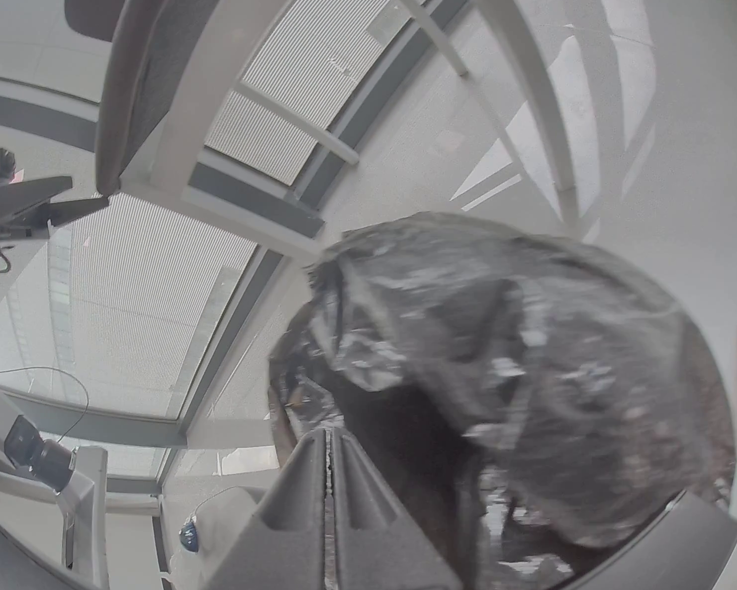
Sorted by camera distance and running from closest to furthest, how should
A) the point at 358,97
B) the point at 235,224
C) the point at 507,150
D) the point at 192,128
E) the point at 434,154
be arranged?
the point at 192,128
the point at 235,224
the point at 507,150
the point at 434,154
the point at 358,97

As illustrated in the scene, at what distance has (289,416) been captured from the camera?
12.3cm

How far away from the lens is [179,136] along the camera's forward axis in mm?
159

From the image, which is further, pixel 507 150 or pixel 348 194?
pixel 348 194

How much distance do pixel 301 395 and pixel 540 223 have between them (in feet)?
1.102

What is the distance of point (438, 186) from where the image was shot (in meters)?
0.423

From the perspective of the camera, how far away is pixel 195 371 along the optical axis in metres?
0.967

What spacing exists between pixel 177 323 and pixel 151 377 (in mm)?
391

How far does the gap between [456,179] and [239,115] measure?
53.9 cm

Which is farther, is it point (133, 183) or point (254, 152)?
point (254, 152)

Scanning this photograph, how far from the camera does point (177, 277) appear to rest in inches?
27.21

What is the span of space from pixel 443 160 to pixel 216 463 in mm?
1189

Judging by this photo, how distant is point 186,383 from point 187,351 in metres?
0.249

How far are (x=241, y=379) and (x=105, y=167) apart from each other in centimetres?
75.9

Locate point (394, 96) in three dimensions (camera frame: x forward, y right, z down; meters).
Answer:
(0.564, 0.082, -0.502)

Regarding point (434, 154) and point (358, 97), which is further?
point (358, 97)

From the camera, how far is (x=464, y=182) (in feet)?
1.271

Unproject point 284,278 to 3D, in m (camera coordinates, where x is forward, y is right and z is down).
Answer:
(0.706, -0.238, -0.049)

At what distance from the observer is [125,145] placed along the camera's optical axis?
137mm

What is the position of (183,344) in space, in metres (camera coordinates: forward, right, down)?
(0.857, -0.736, 0.201)

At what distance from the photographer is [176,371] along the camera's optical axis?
0.919 m

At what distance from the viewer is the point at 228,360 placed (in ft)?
2.840

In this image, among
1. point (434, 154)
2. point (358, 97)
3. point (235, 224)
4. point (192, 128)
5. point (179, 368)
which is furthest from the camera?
point (179, 368)
